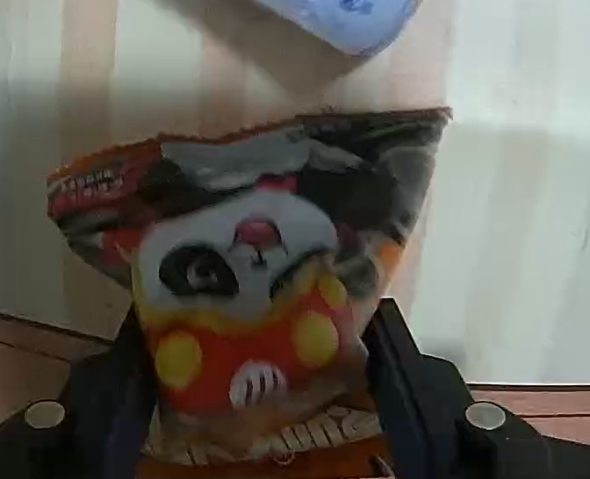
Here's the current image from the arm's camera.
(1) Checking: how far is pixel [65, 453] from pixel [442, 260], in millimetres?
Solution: 81 millimetres.
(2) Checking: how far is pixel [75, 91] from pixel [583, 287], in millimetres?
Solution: 121 millimetres.
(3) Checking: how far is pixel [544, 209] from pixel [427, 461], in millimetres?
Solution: 60 millimetres.
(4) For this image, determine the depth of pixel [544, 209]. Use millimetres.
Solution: 106 millimetres.
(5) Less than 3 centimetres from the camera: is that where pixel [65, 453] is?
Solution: No.
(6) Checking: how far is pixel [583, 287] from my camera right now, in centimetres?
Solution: 11.2 centimetres.
